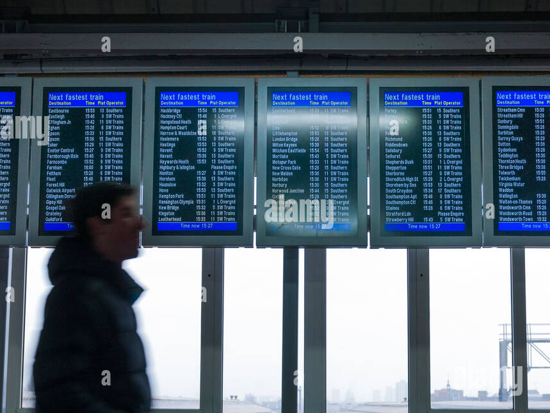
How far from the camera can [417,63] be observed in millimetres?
6147

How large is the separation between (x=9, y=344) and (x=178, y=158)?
10.1 feet

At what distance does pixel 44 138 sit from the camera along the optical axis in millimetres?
5092

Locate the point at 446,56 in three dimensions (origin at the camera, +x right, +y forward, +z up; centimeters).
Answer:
(155, 616, 135)

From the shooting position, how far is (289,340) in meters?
4.92

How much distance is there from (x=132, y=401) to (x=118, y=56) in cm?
468

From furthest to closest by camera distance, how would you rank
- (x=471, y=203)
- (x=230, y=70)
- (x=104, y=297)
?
(x=230, y=70) > (x=471, y=203) > (x=104, y=297)

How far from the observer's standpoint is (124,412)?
6.99 ft

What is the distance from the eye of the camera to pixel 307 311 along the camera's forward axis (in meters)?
6.54

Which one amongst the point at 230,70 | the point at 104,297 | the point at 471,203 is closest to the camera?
the point at 104,297

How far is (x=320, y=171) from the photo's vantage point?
496cm

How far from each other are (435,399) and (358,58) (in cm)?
328

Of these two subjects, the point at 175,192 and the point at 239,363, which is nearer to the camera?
the point at 175,192

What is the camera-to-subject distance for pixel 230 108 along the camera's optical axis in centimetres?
507

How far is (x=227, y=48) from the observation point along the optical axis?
18.7ft

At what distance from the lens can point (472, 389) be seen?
21.0ft

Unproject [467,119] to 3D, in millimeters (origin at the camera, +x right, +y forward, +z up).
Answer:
(1415, 4989, 638)

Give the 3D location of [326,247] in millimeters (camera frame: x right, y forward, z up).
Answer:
(369, 4805, -294)

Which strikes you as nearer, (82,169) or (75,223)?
(75,223)

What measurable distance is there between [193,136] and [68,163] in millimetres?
931

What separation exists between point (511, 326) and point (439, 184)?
235 cm

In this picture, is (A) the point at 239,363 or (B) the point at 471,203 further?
(A) the point at 239,363

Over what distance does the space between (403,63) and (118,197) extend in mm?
4241
